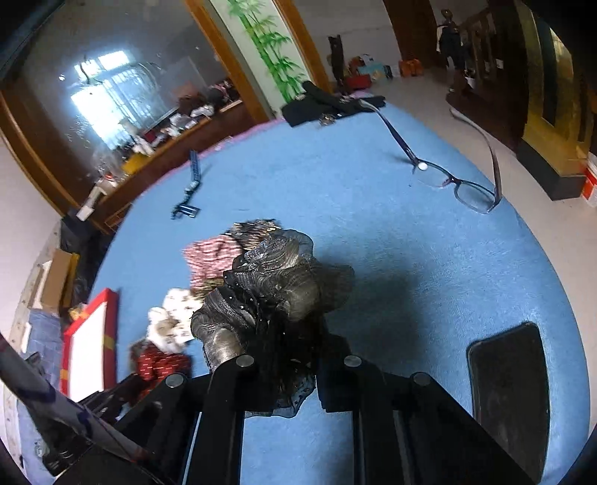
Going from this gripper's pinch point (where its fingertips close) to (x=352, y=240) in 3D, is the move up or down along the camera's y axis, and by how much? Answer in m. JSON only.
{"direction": "up", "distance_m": 0.055}

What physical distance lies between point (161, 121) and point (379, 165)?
98.7 centimetres

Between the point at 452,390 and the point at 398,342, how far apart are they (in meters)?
0.065

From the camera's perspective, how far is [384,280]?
203mm

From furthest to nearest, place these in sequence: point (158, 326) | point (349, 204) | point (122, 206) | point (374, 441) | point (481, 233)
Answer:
point (122, 206) → point (349, 204) → point (158, 326) → point (481, 233) → point (374, 441)

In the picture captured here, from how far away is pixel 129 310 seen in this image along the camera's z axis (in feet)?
1.101

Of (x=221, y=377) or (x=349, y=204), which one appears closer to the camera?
(x=221, y=377)

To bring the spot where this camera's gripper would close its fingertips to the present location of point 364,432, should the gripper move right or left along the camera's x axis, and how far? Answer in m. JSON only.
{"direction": "right", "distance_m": 0.017}

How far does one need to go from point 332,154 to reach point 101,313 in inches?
22.65

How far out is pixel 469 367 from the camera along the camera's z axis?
127 mm

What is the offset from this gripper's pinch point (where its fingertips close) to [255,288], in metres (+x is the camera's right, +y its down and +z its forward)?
(-0.024, -0.019, 0.002)

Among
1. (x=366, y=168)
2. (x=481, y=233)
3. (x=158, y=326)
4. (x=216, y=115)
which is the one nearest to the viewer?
(x=481, y=233)

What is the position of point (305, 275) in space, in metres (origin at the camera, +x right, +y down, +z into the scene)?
(0.006, 0.010, 0.122)

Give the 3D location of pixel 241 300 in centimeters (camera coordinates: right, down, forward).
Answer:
(-3.1, 2.5, 13.1)

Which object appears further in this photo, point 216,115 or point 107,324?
point 216,115

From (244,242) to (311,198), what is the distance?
0.406 ft

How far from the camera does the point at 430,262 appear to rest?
19.2 cm

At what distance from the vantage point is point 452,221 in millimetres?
204

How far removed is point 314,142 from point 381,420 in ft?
1.511

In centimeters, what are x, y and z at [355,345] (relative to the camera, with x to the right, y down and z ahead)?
(5.1, 7.4, 18.0)

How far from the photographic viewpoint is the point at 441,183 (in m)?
0.237

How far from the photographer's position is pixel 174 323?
23.3 centimetres

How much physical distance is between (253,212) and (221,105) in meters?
0.615

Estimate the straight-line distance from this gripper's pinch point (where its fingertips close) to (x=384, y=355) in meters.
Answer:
0.091

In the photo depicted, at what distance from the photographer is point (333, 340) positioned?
0.090 m

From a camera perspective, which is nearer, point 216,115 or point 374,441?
point 374,441

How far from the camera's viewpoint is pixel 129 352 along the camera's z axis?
0.894ft
